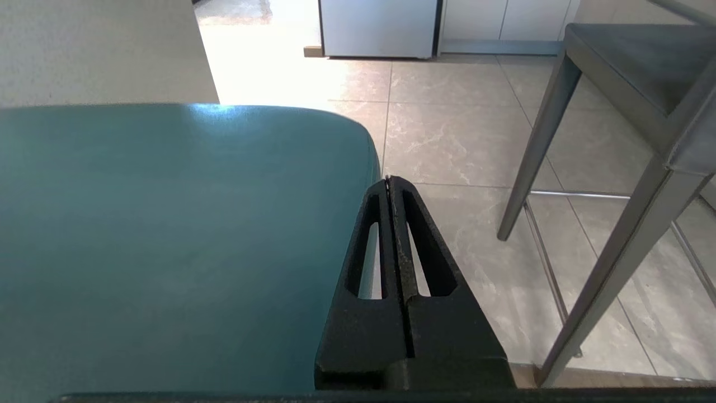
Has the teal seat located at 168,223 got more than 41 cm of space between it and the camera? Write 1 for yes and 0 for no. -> 0
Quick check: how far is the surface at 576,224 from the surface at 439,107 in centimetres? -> The surface at 576,224 and the surface at 439,107 are 80.3 cm apart.
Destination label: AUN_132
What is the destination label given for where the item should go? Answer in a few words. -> AUN_132
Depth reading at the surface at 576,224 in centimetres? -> The distance from the camera to the surface at 576,224 is 108.4 cm.
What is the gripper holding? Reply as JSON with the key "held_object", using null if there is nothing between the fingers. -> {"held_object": null}
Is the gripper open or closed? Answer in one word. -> Closed
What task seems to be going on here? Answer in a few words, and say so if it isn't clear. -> Unclear, no task evident
